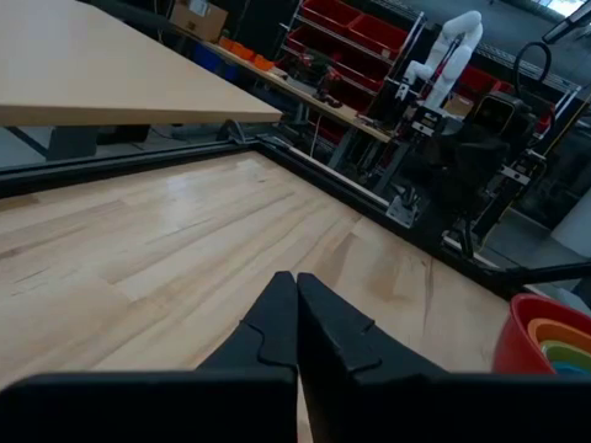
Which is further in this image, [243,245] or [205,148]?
[205,148]

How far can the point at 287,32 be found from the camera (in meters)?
4.271

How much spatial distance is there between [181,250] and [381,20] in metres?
4.764

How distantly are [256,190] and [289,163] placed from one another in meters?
0.198

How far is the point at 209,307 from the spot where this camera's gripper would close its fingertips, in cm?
24.5

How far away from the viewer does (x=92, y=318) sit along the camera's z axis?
0.268 metres

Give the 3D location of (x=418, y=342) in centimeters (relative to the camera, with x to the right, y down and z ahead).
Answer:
(13.3, 13.3, 44.5)

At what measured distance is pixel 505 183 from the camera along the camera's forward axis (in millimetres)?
544

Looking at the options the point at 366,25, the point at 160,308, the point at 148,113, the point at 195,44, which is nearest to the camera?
the point at 160,308

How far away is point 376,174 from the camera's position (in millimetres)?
3844

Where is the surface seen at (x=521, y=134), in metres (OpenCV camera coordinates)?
(0.313, -0.121, 0.575)

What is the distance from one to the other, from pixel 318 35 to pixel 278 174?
422.0 cm

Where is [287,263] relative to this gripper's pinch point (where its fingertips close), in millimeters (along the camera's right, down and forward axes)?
(-13, 29, 355)

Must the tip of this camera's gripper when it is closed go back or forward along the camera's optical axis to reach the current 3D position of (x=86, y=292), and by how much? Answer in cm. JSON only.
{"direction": "forward", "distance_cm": 17.6}

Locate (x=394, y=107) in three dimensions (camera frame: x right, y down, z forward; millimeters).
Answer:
(778, -903, 3228)

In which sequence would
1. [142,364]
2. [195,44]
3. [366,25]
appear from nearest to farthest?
1. [142,364]
2. [195,44]
3. [366,25]

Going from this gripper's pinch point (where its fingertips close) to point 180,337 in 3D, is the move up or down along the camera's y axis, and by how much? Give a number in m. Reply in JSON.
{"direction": "down", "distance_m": 0.067}

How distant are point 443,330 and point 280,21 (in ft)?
14.456

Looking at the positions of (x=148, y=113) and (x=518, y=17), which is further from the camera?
(x=518, y=17)

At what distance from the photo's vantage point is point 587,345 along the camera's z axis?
0.413 m

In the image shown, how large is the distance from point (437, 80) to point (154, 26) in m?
2.253

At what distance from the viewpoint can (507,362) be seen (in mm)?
309

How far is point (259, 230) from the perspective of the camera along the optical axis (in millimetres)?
505

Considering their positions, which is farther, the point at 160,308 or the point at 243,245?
the point at 243,245

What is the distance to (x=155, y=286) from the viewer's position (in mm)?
327

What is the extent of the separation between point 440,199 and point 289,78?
2859 mm

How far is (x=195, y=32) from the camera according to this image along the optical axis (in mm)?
3140
